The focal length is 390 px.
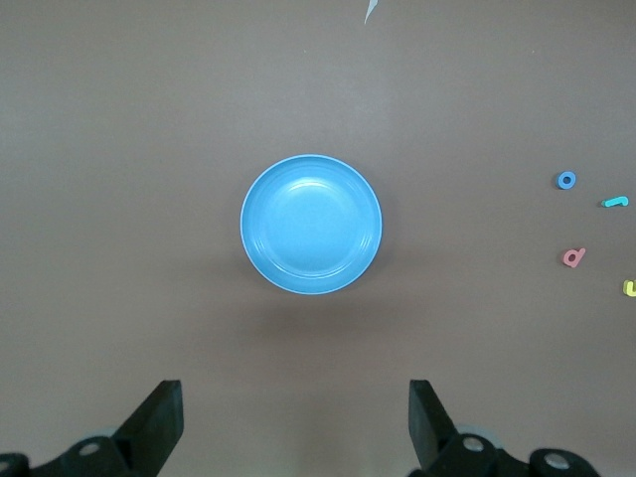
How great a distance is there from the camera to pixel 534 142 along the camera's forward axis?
1.776 ft

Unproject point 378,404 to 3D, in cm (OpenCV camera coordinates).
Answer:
(9.1, 25.8, 61.1)

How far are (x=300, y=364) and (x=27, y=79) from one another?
56.1cm

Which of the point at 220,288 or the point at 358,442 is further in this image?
the point at 358,442

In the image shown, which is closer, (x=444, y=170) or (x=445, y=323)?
(x=444, y=170)

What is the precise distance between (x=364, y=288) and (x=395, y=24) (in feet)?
1.212

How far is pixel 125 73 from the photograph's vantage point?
1.716 feet

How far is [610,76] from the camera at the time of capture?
0.526 metres

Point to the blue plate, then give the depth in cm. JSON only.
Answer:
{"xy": [310, 225], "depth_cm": 55.3}

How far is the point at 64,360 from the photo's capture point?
59.7 cm

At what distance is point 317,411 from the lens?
613 millimetres

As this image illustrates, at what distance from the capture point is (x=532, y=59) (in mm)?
521

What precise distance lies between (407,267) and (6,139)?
0.601 metres

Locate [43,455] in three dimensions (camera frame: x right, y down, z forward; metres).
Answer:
(-0.453, 0.347, 0.625)

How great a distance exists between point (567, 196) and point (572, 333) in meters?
0.214

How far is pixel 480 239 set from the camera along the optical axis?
1.855 feet

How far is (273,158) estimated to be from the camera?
54.4 cm

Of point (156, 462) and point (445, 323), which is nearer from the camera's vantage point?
point (156, 462)
